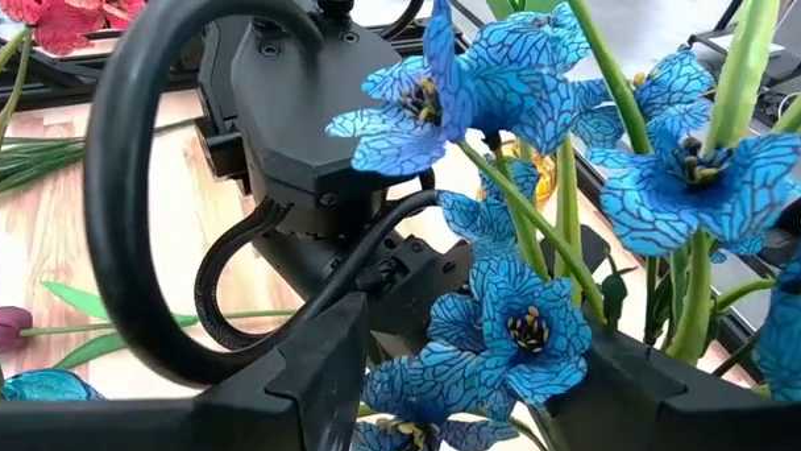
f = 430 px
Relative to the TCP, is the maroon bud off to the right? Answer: No.
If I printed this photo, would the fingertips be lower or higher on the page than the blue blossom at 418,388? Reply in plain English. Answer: In the photo, the fingertips appear higher than the blue blossom at 418,388.
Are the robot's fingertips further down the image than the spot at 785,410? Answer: No.
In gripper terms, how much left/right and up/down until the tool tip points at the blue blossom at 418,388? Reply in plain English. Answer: You'd go 0.008 m to the left and 0.012 m down.
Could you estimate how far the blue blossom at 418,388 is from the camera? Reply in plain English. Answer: I'd estimate 0.100 m.
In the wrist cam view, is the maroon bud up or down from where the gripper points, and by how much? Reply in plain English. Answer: About 0.104 m down.
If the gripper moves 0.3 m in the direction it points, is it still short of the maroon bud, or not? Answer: No.
